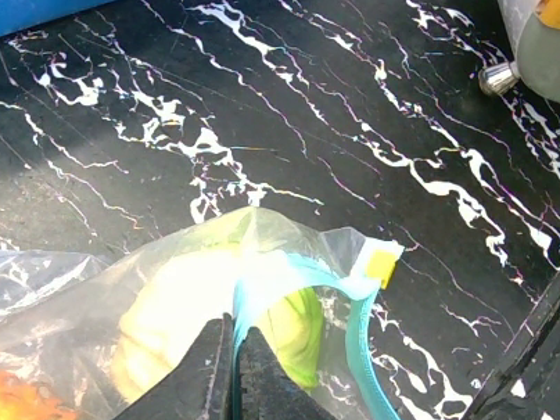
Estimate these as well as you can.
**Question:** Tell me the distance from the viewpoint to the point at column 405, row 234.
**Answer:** Estimated at 42.0 cm.

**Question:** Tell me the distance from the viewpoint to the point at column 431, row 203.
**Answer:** Estimated at 44.1 cm.

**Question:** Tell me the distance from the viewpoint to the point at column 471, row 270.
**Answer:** Estimated at 42.4 cm.

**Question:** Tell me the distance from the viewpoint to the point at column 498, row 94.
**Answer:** Estimated at 51.5 cm.

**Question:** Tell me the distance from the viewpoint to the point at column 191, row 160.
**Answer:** Estimated at 39.4 cm.

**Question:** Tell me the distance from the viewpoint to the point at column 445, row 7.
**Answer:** Estimated at 54.8 cm.

